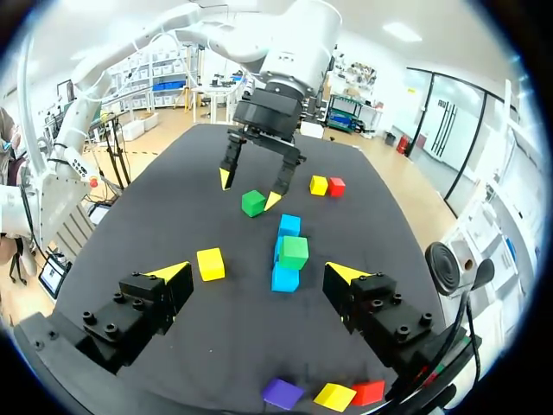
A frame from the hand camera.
Measured across, the green cube at <295, 252> comes to 3 cm.
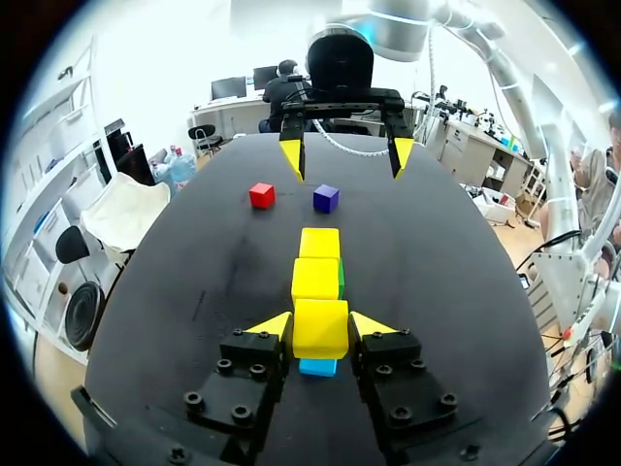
Measured across, the red cube at <262, 193> comes to 4 cm.
